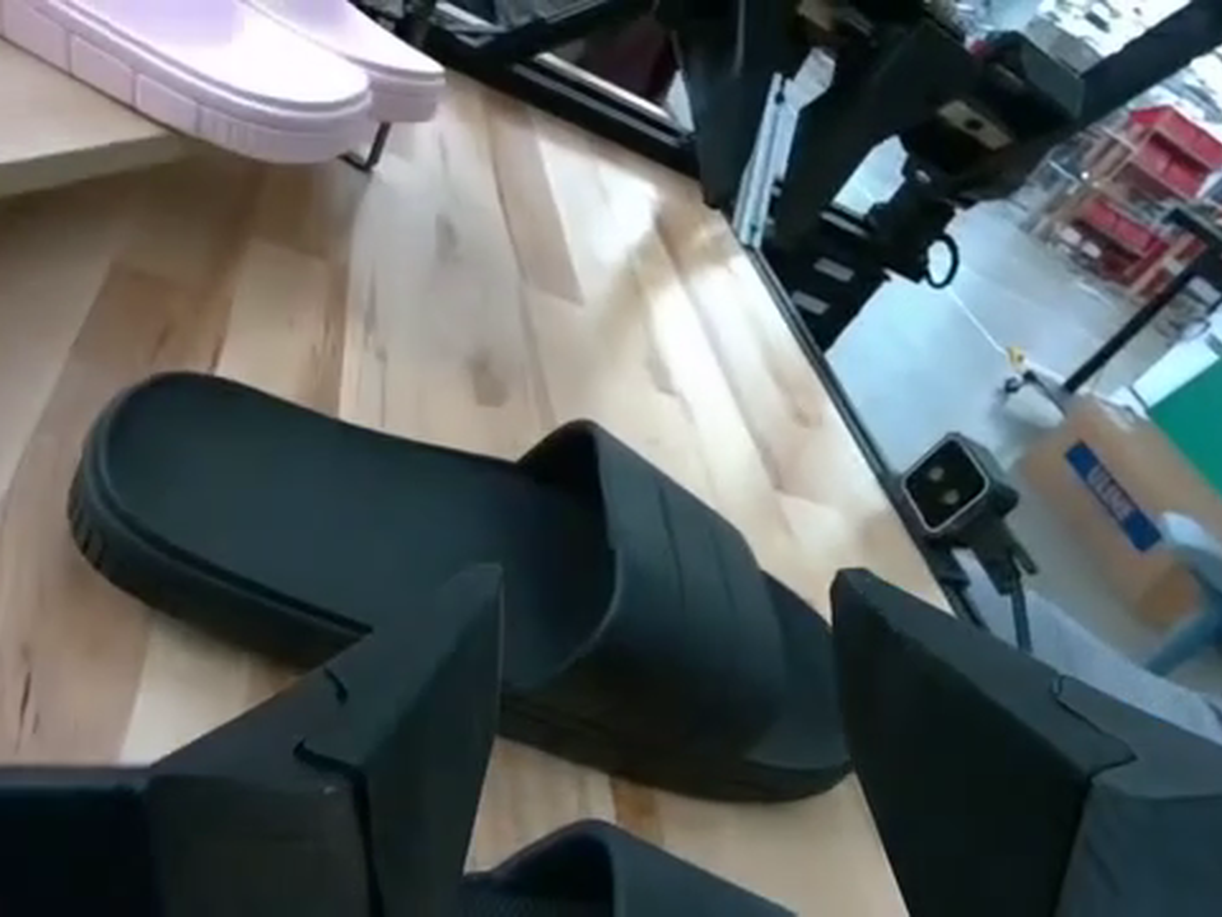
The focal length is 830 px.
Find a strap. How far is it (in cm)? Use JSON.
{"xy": [675, 676], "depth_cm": 23.0}
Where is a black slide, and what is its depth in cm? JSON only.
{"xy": [273, 520], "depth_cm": 22.6}
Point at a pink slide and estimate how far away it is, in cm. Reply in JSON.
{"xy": [199, 62], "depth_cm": 29.9}
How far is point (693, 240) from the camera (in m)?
0.646
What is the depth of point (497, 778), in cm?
23.6
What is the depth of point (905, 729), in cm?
8.2
